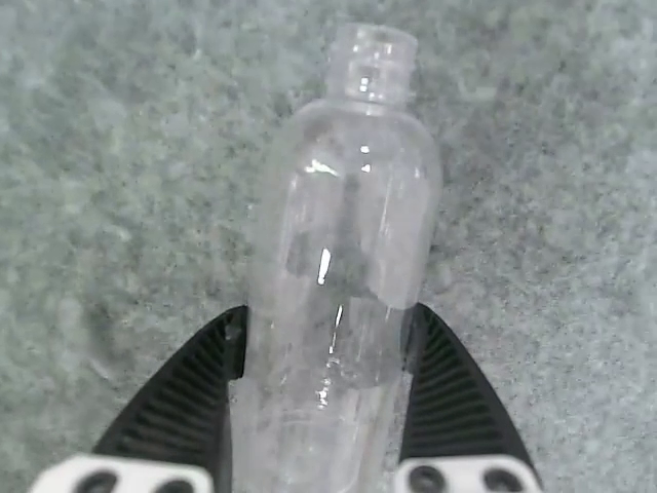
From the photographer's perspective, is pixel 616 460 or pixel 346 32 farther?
pixel 616 460

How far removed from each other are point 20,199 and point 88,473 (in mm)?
80

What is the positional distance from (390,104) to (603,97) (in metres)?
0.068

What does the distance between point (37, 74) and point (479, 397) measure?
12.7cm

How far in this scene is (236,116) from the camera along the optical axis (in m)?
0.122

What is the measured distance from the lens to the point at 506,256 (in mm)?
148

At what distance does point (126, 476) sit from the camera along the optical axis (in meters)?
0.073

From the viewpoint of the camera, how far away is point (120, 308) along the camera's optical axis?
132 millimetres

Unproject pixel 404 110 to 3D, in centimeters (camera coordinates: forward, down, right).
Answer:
(12.5, -3.7, 1.8)

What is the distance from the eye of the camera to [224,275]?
0.439 ft

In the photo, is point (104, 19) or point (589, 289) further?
point (589, 289)

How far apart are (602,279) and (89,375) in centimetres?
16.5

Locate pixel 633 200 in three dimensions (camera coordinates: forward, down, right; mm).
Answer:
(150, -15, 95)

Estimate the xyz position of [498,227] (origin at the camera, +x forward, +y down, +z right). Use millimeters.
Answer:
(145, -6, 50)

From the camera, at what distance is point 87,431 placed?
141 mm

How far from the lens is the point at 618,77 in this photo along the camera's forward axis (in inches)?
5.40

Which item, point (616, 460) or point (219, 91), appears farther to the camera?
point (616, 460)

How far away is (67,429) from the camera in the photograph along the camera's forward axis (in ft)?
0.458

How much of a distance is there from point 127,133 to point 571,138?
126 millimetres

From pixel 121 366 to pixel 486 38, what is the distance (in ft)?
0.457

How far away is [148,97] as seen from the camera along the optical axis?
0.387ft
